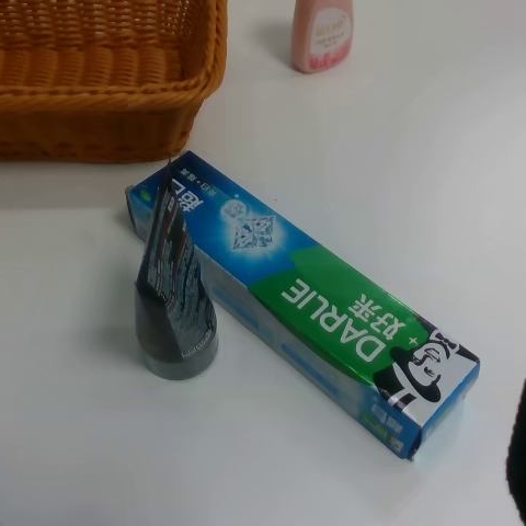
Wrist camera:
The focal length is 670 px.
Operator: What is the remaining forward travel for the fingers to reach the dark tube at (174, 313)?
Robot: 0.199 m
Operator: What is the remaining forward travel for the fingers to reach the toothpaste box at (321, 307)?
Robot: 0.241 m
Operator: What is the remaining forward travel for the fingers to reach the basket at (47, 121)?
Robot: 0.357 m
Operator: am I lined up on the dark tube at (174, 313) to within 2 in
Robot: no
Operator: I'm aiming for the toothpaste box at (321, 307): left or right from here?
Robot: right
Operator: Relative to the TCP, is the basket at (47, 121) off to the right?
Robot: no
